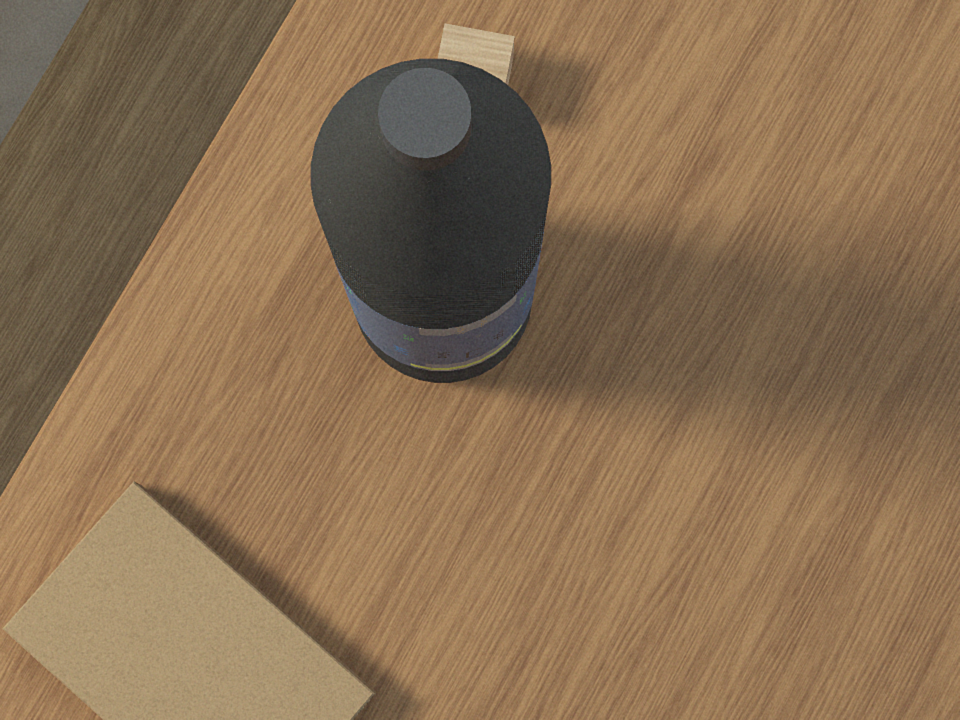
Kindly provide the distance between pixel (435, 643) and the box near (175, 630). A rough figure will do.
5 inches
Does the box near (175, 630) or the bottle near (434, 213) sit farther from the camera?
the box
the depth at pixel (456, 350)? A rough figure will do.
31 inches
Estimate the camera's range to pixel (234, 574). A rough figure will do.
34 inches
Pixel (652, 294) and pixel (416, 241): which one is nearer to the camera?
pixel (416, 241)
Quick one: depth of pixel (152, 545)? A rough figure will do.
34 inches
